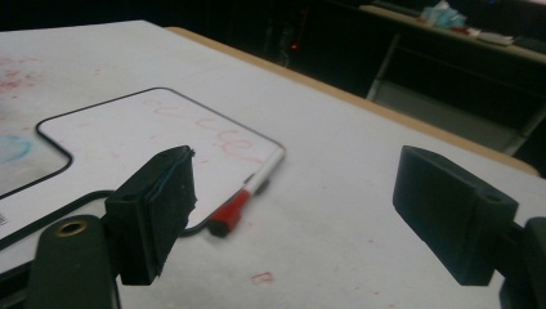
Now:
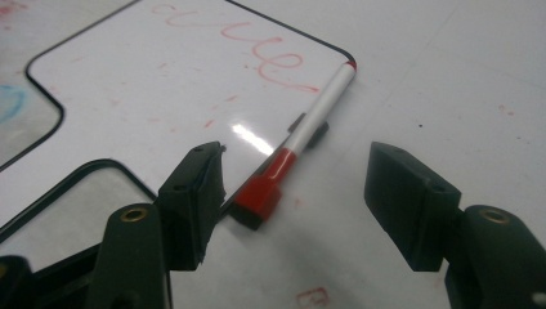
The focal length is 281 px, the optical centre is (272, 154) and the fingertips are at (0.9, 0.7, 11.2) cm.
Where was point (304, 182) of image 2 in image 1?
[254, 213]
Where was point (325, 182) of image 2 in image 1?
[268, 213]
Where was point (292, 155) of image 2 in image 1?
[249, 194]
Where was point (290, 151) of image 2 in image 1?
[248, 191]
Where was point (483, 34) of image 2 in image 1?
[358, 142]
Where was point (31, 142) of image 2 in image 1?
[40, 176]
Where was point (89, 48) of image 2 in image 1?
[93, 119]
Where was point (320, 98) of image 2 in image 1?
[264, 165]
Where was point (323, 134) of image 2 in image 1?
[266, 187]
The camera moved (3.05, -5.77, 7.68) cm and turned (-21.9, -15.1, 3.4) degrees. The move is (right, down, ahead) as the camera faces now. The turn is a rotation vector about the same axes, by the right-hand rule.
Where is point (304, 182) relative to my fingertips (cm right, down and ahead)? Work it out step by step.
Same point in image 1: (254, 213)
Lens distortion: small
With the camera's turn undone = (254, 213) rotated by (21.9, 15.1, -3.4) degrees = (330, 102)
Disparity in y = 102 − 182 = -80 px
Pixels from centre = 102 − 154 = -52 px
Depth = (focal length × move down − pixels from centre × move ahead) / disparity = (281 × (-5.77) − (-52) × 7.68) / (-80) = (-1621.37 − (-399.36)) / (-80) = -1222.01 / (-80) = 15.3 cm
Right of the camera = (x − centre x) × depth / focal length = (304 − 272) × 15.3 / 281 = 1.7 cm
Down from the camera = (y − centre y) × depth / focal length = (182 − 154) × 15.3 / 281 = 1.5 cm
From the fingertips = (right, down, depth) − fingertips = (1.7, 1.5, 15.3) − (0.9, 0.7, 11.2) = (0.8, 0.8, 4.1) cm
Would closing now pinch that exact spot? no
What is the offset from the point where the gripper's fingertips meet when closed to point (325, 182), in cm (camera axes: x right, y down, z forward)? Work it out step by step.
Same point in image 1: (268, 213)
Lens distortion: small
With the camera's turn undone = (268, 213) rotated by (21.9, 15.1, -3.4) degrees = (345, 102)
Disparity in y = 102 − 182 = -80 px
Pixels from centre = 102 − 154 = -52 px
Depth = (focal length × move down − pixels from centre × move ahead) / disparity = (281 × (-5.77) − (-52) × 7.68) / (-80) = (-1621.37 − (-399.36)) / (-80) = -1222.01 / (-80) = 15.3 cm
Right of the camera = (x − centre x) × depth / focal length = (325 − 272) × 15.3 / 281 = 2.9 cm
Down from the camera = (y − centre y) × depth / focal length = (182 − 154) × 15.3 / 281 = 1.5 cm
From the fingertips = (right, down, depth) − fingertips = (2.9, 1.5, 15.3) − (0.9, 0.7, 11.2) = (2.0, 0.8, 4.1) cm
Would closing now pinch that exact spot? no
